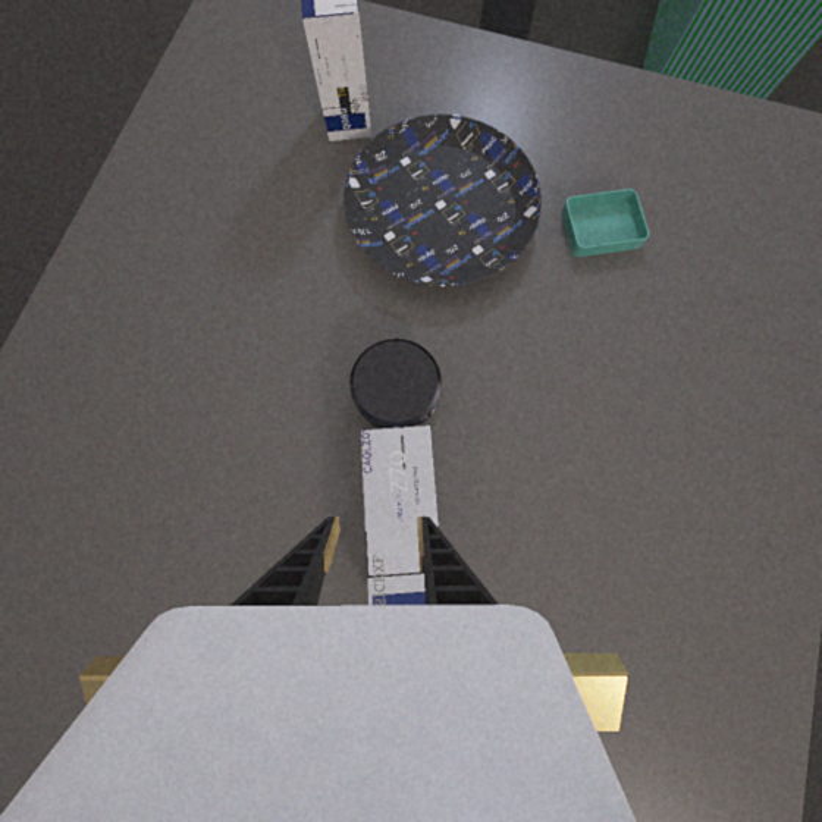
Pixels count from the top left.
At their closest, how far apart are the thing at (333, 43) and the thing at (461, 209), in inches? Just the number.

0.8

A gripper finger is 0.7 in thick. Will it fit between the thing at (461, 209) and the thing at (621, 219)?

yes

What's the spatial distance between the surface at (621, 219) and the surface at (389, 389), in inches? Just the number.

12.6

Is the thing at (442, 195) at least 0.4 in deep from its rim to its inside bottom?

yes

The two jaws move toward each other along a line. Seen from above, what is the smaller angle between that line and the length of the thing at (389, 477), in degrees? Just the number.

86

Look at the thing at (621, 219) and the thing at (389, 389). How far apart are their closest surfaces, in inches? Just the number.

7.7

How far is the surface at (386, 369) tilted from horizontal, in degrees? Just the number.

0

